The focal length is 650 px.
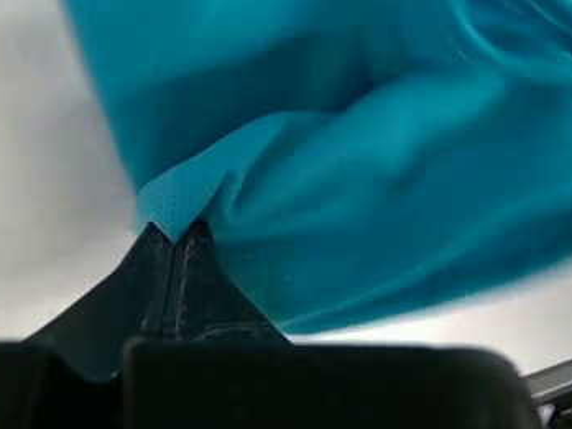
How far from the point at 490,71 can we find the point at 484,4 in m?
0.023

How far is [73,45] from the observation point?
0.178 metres

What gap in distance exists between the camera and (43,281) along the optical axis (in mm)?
227

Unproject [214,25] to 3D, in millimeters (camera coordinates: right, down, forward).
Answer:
(-21, -56, 188)

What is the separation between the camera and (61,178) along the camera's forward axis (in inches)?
8.05

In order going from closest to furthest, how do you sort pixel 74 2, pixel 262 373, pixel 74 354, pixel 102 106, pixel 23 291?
pixel 262 373 < pixel 74 354 < pixel 74 2 < pixel 102 106 < pixel 23 291

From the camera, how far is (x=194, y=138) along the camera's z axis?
209mm

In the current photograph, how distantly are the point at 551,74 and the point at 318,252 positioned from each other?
0.090 metres

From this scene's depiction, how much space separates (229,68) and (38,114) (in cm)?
6.1

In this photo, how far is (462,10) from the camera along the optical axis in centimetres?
20.2

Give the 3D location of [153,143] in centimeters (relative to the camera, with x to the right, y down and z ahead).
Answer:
(-4.3, -2.3, 20.6)

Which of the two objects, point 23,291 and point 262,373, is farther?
point 23,291

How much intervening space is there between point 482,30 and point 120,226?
0.447 feet

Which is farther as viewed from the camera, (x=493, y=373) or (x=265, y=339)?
(x=265, y=339)

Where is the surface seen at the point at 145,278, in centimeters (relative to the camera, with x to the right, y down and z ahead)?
(-2.3, 1.0, 10.4)

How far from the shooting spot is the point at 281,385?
3.4cm

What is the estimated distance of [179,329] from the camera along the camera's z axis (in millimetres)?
85

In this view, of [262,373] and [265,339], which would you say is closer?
[262,373]

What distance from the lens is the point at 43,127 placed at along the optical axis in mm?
191

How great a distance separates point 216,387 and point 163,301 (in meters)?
0.063

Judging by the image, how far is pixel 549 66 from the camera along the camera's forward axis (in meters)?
0.202

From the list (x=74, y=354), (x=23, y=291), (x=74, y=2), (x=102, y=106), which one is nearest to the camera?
(x=74, y=354)

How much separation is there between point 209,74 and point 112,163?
4.4 cm
